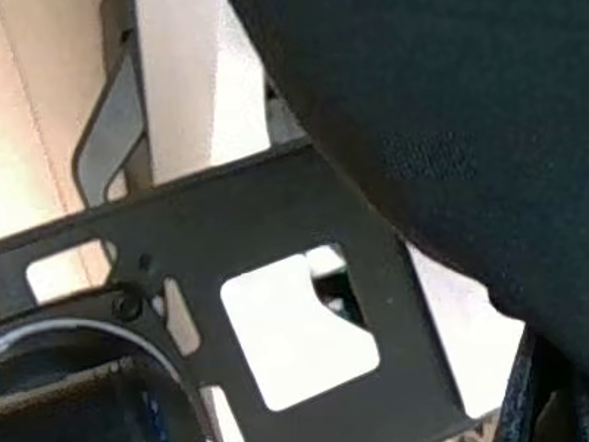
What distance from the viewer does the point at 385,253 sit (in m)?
0.43

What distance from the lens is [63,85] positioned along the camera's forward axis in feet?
3.31

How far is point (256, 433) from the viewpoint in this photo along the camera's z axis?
42.2 cm

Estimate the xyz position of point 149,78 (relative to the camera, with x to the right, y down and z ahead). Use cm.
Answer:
(-9.0, -9.2, 68.8)

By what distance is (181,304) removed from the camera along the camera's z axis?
0.41 m

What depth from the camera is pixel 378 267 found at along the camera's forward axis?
0.43 meters

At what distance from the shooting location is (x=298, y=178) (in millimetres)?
420

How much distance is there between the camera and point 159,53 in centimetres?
67.7

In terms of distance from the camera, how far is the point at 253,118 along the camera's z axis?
70.3cm

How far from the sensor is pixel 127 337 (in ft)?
1.29
